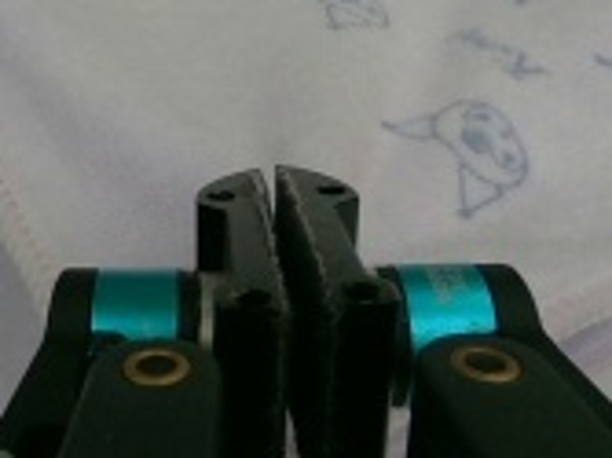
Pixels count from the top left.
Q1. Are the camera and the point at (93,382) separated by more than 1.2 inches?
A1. Yes.

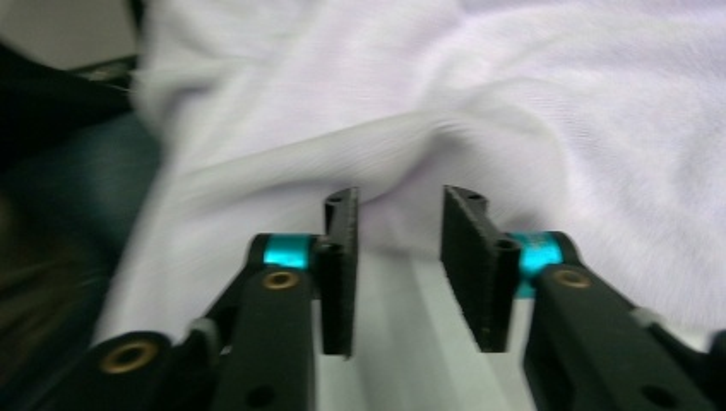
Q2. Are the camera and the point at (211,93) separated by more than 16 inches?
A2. No.

